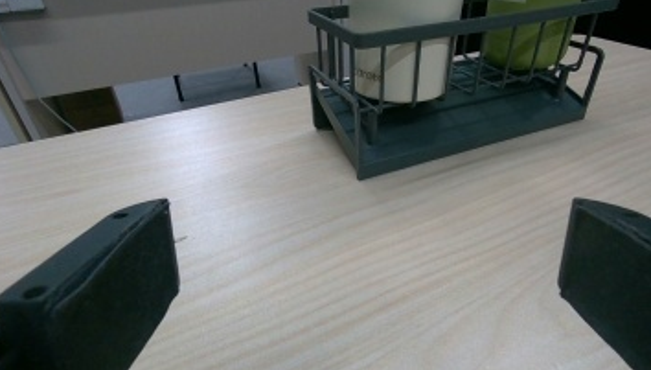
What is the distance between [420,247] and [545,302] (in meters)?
0.070

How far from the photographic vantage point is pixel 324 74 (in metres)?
0.317

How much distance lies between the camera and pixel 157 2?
132.9 cm

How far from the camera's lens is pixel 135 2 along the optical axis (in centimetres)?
130.6

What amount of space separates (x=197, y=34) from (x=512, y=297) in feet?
4.837

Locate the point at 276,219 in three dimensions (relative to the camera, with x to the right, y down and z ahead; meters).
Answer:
(-0.032, 0.023, 0.262)

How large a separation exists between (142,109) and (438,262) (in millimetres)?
2126

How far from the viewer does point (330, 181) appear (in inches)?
11.65

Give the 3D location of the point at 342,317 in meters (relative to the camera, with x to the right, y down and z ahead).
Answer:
(0.009, 0.065, 0.197)

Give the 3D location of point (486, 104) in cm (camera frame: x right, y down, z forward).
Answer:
(14.0, -7.0, 34.2)

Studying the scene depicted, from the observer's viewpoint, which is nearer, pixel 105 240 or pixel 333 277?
pixel 105 240

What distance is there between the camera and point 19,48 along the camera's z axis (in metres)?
1.258

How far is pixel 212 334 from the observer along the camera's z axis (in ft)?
0.633

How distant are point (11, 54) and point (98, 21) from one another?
0.900ft

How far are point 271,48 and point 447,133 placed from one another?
137.8 centimetres

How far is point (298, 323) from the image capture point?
195 millimetres

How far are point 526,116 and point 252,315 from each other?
0.909ft

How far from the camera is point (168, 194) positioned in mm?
292

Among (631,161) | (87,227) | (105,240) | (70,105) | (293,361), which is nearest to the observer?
(105,240)

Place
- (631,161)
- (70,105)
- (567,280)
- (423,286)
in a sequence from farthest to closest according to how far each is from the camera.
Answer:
1. (70,105)
2. (631,161)
3. (423,286)
4. (567,280)

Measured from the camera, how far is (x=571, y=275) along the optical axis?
93 millimetres

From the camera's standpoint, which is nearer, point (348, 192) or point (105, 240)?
point (105, 240)

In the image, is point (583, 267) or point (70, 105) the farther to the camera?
point (70, 105)
